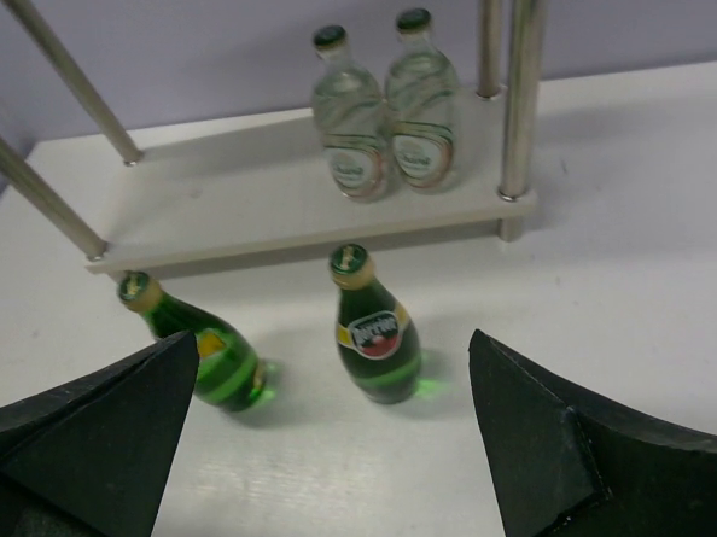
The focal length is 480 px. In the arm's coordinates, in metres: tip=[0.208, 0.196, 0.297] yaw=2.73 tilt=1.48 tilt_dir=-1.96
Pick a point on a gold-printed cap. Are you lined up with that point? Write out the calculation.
Gold-printed cap: pixel (140, 292)
Where the gripper would land if lowered vertically: (433, 507)
Gap right in the picture ~ -0.170 m
Gap up in the picture ~ 0.112 m
Picture right, in the arm's axes = (cos(yaw), sin(yaw)) = (cos(2.73), sin(2.73)) = (-0.916, 0.400)
Picture up, in the arm's axes = (-sin(yaw), cos(yaw)) = (-0.400, -0.916)
Move = gap right * picture right + gap up * picture up = -0.170 * (-0.916, 0.400) + 0.112 * (-0.400, -0.916) = (0.111, -0.171) m
Goal = tip + move = (0.208, 0.196) + (0.111, -0.171) = (0.319, 0.025) m
Length of the move = sqrt(0.111**2 + (-0.171)**2) = 0.204 m
Lined up (within 0.02 m)? 0.204 >= 0.02, so no
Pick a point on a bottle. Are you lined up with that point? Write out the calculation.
Bottle: pixel (377, 337)
Where the gripper would land if lowered vertically: (433, 507)
Gap right in the picture ~ -0.018 m
Gap up in the picture ~ 0.095 m
Picture right, in the arm's axes = (cos(yaw), sin(yaw)) = (cos(2.73), sin(2.73)) = (-0.916, 0.400)
Picture up, in the arm's axes = (-sin(yaw), cos(yaw)) = (-0.400, -0.916)
Move = gap right * picture right + gap up * picture up = -0.018 * (-0.916, 0.400) + 0.095 * (-0.400, -0.916) = (-0.022, -0.094) m
Goal = tip + move = (0.208, 0.196) + (-0.022, -0.094) = (0.186, 0.102) m
Length of the move = sqrt((-0.022)**2 + (-0.094)**2) = 0.097 m
Lined up (within 0.02 m)? 0.097 >= 0.02, so no
